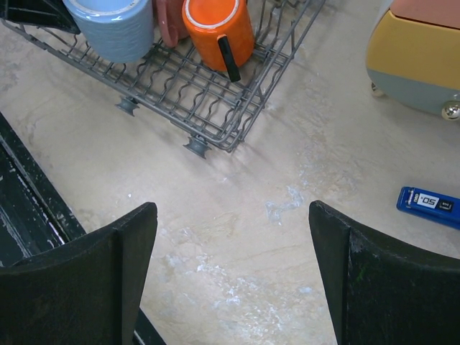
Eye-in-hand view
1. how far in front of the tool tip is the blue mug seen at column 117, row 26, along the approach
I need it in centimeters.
26.9 centimeters.
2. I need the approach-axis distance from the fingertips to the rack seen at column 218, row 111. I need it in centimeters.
26.8 centimeters.
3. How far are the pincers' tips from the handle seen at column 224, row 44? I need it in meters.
0.273 meters.
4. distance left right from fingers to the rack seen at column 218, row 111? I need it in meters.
Left 0.024 meters.
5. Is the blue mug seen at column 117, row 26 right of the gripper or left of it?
Left.
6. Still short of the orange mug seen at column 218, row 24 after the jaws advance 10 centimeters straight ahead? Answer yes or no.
Yes.
